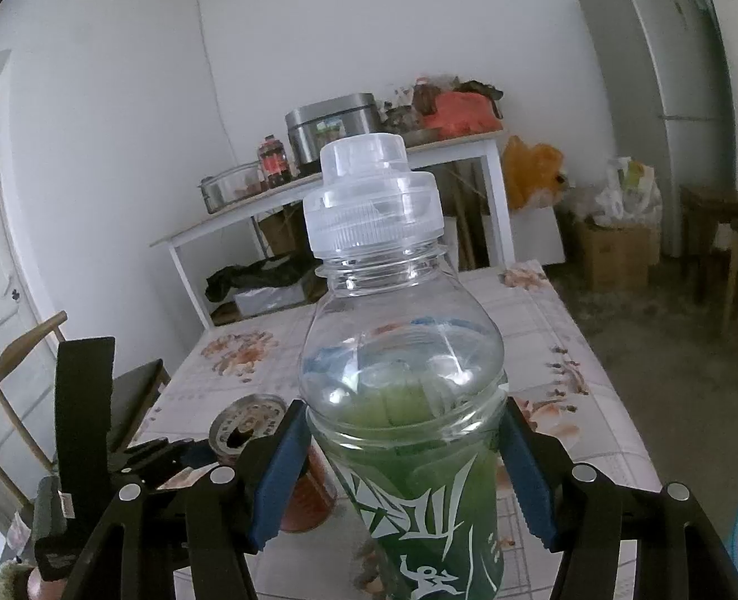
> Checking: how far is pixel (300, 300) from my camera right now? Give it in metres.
1.166
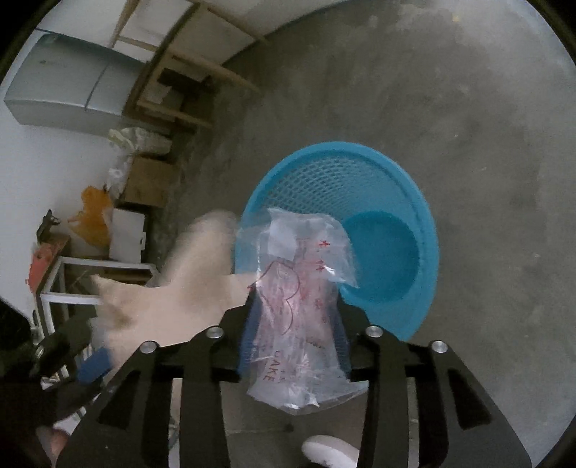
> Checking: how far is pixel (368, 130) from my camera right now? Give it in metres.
0.408
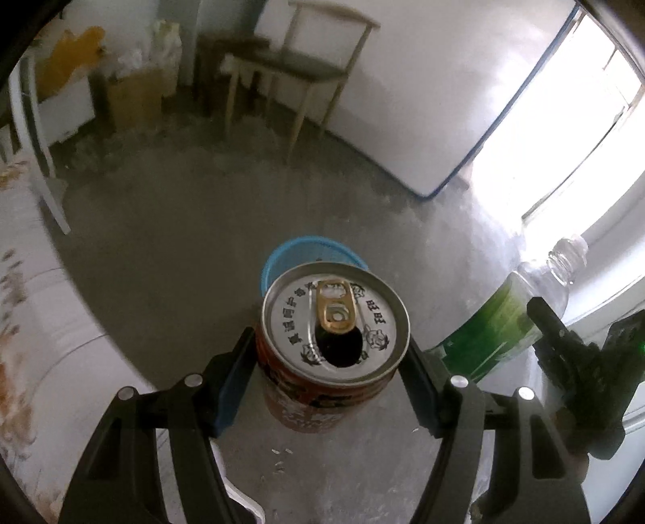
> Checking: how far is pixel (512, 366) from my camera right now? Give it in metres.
0.850
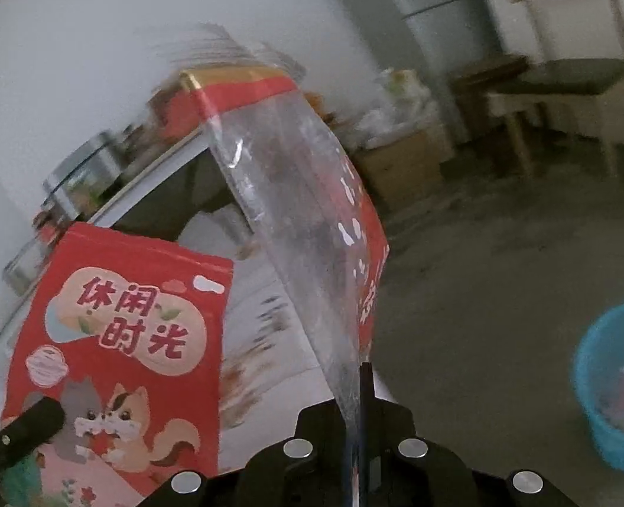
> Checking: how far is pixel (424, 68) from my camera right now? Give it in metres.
1.489
